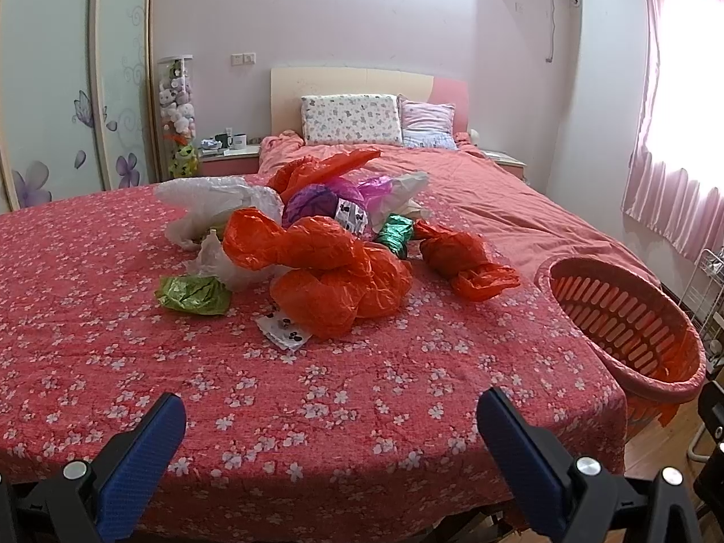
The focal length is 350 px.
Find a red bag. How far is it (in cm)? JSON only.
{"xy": [458, 255], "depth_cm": 31.3}
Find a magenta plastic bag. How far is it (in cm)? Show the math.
Pixel: (341, 186)
Edge pixels: (327, 181), (365, 200)
Size in pixels = sqrt((365 - 327)^2 + (200 - 181)^2) = 42 px
Physical size: about 4.2 cm
Distance from the camera = focal length * physical size / size in pixels = 350 * 4.2 / 42 = 35.0 cm
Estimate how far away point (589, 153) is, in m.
2.285
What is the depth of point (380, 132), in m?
2.201
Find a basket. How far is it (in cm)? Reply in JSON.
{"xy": [625, 332], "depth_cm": 42.2}
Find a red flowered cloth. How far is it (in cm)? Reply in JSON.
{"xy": [35, 343], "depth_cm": 23.2}
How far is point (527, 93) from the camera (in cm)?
240.6
